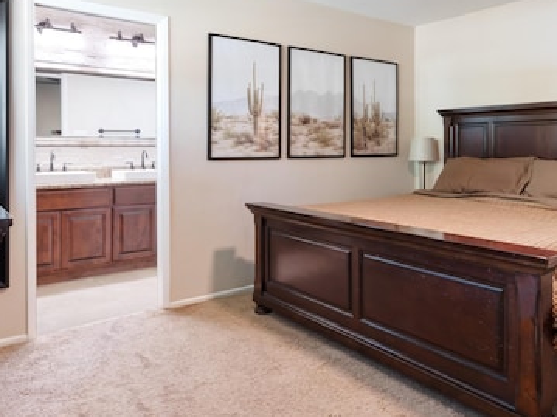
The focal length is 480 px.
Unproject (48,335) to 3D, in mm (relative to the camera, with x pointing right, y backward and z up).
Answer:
(-1423, -3345, -783)

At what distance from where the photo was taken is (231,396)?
2.40 meters

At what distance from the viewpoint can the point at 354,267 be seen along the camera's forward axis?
2.65m

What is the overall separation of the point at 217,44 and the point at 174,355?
2266 mm

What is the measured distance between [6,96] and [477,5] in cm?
376

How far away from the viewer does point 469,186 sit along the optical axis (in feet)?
12.7

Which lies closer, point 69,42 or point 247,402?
point 247,402

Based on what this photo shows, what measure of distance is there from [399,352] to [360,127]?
2700mm

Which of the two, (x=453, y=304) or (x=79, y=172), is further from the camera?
(x=79, y=172)

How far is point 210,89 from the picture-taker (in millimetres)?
3720

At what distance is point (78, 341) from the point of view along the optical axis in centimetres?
321

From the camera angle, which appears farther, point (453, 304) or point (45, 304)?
point (45, 304)

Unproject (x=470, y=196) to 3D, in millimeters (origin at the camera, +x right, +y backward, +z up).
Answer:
(1595, -3781, 103)

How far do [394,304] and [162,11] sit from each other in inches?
103

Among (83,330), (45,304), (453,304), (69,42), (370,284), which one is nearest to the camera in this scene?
(453,304)

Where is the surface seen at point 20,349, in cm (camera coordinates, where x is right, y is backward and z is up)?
(-148, -313, -81)

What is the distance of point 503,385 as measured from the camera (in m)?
1.89

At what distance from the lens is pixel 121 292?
14.0 ft

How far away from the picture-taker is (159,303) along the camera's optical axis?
379 centimetres

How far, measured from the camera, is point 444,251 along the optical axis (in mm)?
2065

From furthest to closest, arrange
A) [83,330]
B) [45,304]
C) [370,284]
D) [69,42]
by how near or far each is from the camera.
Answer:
[69,42]
[45,304]
[83,330]
[370,284]

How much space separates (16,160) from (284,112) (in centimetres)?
199

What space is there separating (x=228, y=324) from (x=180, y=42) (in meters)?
2.05
